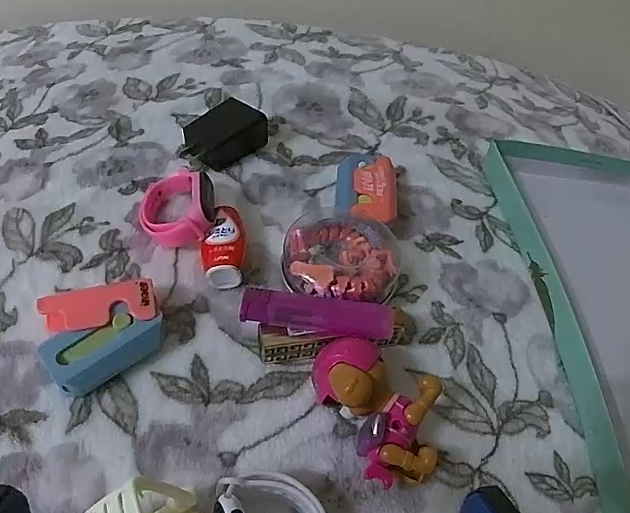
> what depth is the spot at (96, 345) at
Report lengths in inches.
around 10.1 inches
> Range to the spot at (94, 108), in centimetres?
around 43.2 centimetres
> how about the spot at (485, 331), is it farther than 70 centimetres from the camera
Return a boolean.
false
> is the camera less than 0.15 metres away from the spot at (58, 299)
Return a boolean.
false
